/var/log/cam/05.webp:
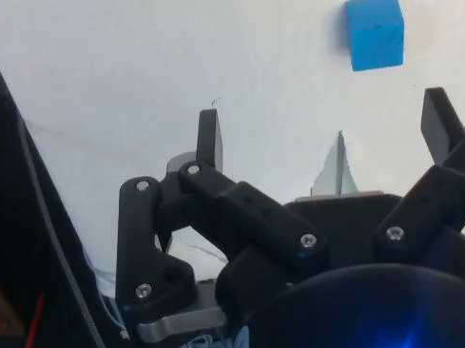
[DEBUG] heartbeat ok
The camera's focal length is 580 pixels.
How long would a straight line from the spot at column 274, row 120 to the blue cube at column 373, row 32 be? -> 183 mm
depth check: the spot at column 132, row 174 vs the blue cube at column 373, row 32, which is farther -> The spot at column 132, row 174
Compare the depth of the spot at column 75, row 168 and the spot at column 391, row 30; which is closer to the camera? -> The spot at column 391, row 30
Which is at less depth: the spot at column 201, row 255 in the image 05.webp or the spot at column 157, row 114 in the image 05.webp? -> The spot at column 157, row 114 in the image 05.webp
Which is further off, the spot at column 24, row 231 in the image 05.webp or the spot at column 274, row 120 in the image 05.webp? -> The spot at column 24, row 231 in the image 05.webp
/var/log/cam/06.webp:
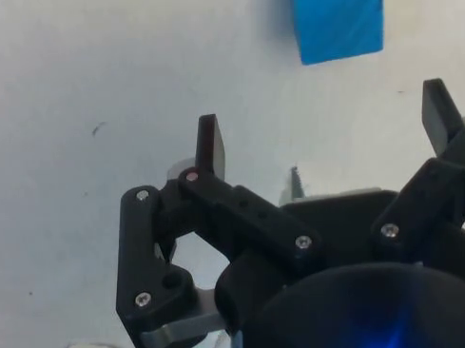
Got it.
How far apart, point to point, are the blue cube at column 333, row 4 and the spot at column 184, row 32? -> 110 mm
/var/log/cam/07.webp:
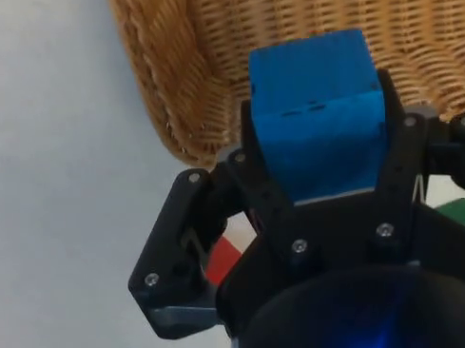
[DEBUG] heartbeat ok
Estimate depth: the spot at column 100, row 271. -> 506 mm
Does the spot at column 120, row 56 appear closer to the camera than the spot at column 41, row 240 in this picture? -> Yep
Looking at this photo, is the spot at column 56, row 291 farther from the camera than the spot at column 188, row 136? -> Yep
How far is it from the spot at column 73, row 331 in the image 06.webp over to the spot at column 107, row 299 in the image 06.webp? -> 68 mm
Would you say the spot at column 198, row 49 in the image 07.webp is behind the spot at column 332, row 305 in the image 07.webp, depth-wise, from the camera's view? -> Yep
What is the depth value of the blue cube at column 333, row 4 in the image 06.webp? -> 324 mm
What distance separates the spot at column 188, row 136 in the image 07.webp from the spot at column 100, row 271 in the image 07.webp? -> 212 mm
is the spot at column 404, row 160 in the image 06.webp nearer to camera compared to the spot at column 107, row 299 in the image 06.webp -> Yep
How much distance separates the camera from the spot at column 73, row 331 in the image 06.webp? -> 606 mm
